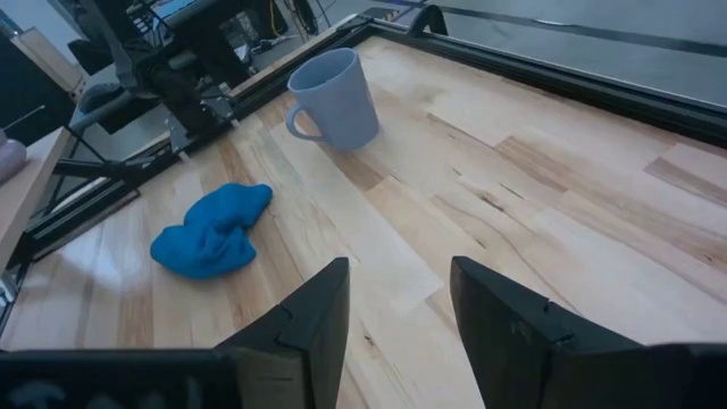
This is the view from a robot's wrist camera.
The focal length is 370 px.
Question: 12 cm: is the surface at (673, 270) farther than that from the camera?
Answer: yes

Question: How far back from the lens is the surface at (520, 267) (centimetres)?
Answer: about 27.5 cm

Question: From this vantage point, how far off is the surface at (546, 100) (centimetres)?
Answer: about 38.9 cm

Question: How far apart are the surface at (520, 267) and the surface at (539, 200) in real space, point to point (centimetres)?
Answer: about 6.8 cm

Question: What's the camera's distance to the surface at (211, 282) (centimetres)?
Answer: about 40.2 cm

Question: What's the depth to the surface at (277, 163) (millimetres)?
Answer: about 519 mm

